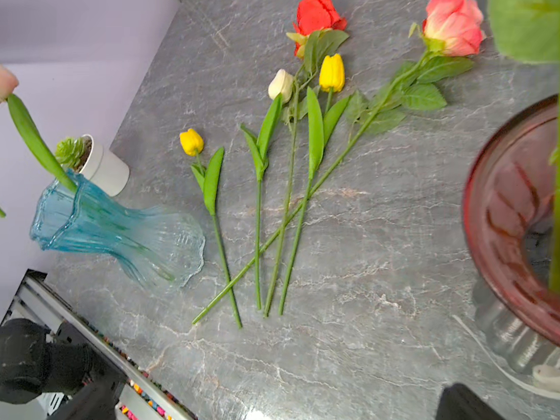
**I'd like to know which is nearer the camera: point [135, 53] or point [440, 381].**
Point [440, 381].

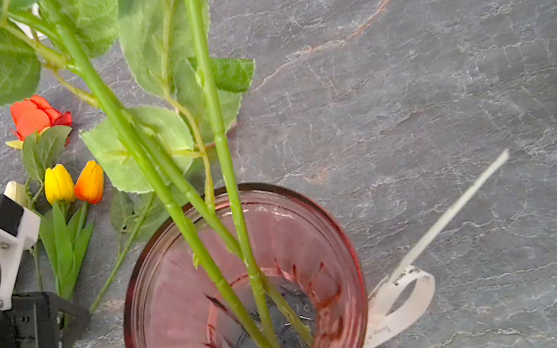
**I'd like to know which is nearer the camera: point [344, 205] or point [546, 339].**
Point [546, 339].

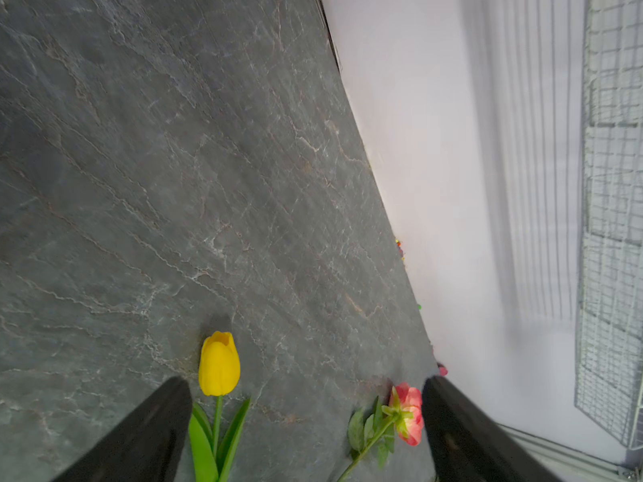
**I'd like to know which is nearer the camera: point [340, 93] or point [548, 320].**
Point [340, 93].

